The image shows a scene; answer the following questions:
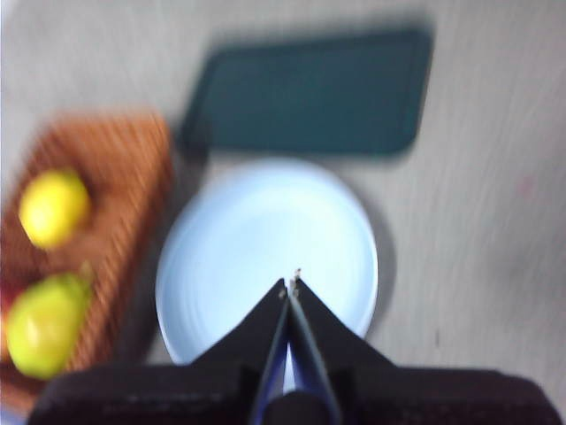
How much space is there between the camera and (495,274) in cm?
29.2

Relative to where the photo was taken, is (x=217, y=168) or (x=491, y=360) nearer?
(x=491, y=360)

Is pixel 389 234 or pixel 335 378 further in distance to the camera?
pixel 389 234

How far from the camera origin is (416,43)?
0.39 metres

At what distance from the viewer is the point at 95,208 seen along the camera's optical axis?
1.557 ft

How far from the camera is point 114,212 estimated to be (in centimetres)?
46.1

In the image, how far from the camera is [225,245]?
0.39m

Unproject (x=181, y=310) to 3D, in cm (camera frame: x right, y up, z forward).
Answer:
(-9.9, -9.1, 36.6)

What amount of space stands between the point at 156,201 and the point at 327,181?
172 mm

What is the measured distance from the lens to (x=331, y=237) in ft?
1.16

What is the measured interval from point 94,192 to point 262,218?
0.767ft

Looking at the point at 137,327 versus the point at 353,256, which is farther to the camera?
the point at 137,327

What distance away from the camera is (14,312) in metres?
0.36

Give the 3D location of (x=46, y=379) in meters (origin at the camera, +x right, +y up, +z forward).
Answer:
(-0.212, -0.146, 0.347)

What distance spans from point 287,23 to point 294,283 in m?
0.43

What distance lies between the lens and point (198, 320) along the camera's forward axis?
0.36 m

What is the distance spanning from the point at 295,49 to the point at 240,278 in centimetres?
25.9

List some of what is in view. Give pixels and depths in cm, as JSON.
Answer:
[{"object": "plate", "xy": [264, 238], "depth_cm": 38.0}]
